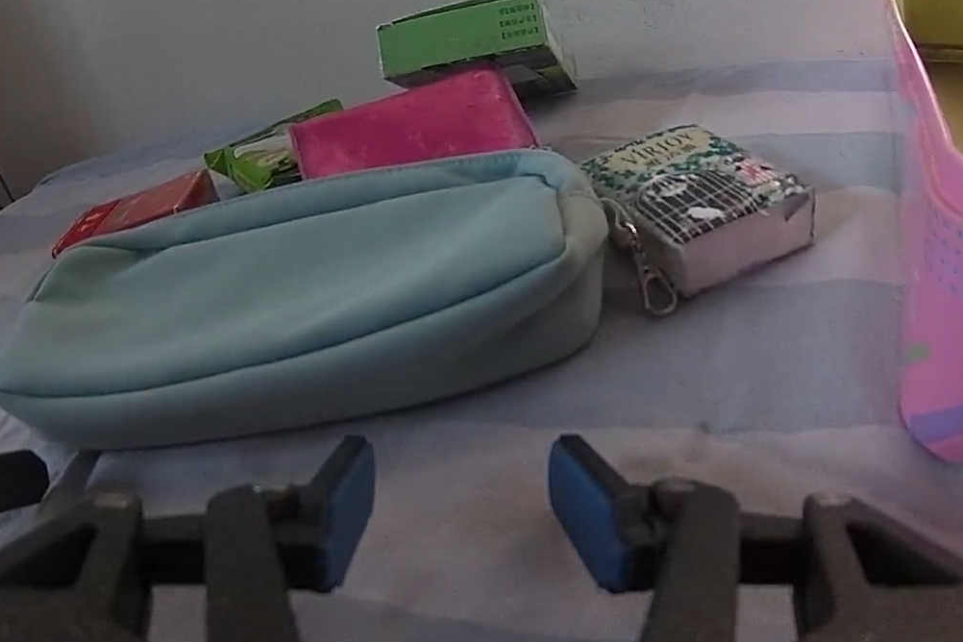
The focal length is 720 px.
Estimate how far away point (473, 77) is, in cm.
29.9
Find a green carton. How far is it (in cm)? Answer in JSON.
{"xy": [507, 32], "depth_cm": 29.5}
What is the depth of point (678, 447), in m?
0.168
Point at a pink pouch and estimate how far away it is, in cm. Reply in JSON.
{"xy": [464, 113], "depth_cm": 29.3}
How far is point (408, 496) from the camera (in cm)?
17.6
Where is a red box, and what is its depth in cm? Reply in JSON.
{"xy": [176, 187], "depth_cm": 36.2}
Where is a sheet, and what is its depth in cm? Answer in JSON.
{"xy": [764, 391], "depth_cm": 17.4}
